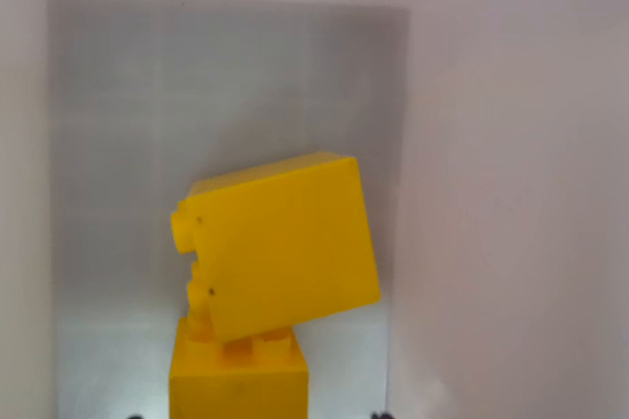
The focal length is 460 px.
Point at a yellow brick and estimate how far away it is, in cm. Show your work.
Location: (272, 224)
Edge pixels: (194, 265), (367, 224)
Size in pixels = √((367 − 194)² + (265 − 224)²) = 178 px
Actual size ≈ 3.9 cm
Distance from the camera = focal length × actual size / size in pixels = 460 × 3.9 / 178 = 10.1 cm
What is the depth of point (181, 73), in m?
0.13
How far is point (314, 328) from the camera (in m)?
0.14
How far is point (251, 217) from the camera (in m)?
0.10
